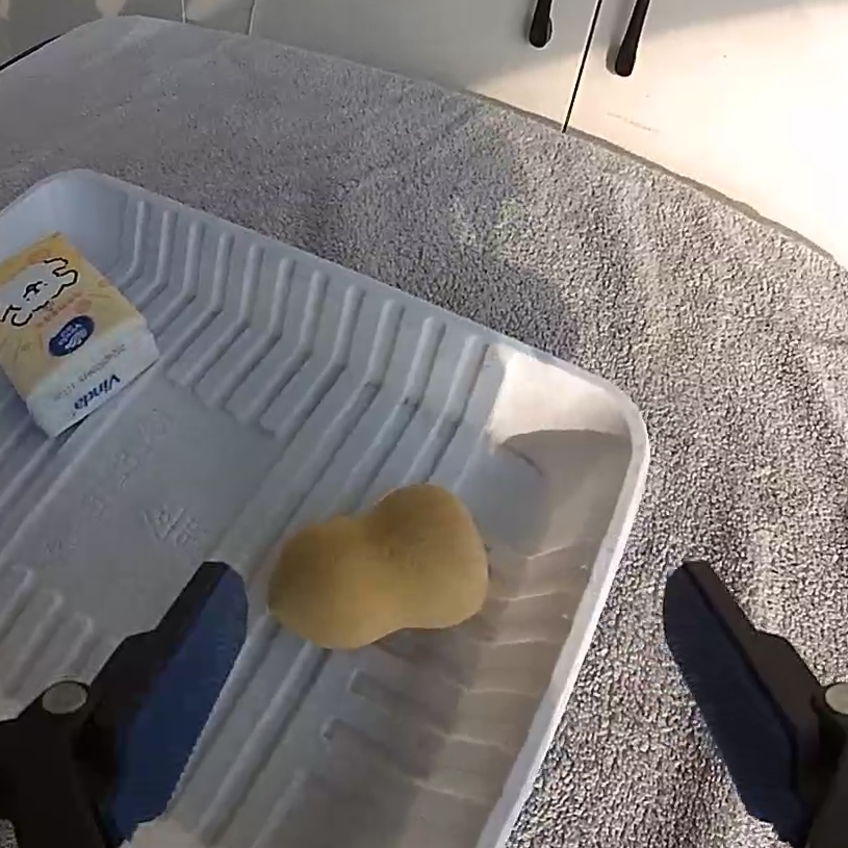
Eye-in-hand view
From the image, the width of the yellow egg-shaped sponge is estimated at 3 cm.
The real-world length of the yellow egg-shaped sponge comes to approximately 6 cm.
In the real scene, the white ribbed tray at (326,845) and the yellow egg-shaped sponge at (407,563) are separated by 8 cm, point to point.
